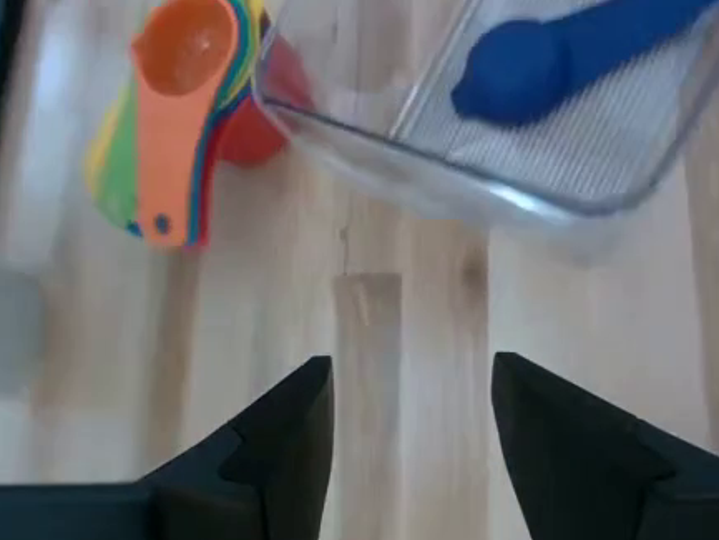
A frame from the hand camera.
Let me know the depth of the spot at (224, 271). Estimated at 32.3cm.
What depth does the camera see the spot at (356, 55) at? 32.5cm or so.
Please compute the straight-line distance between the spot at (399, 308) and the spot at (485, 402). Around 6.3cm, point to point.
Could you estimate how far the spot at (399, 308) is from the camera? It's 27.4cm away.
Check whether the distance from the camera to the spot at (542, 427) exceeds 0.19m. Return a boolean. False
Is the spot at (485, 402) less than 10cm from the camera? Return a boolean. False
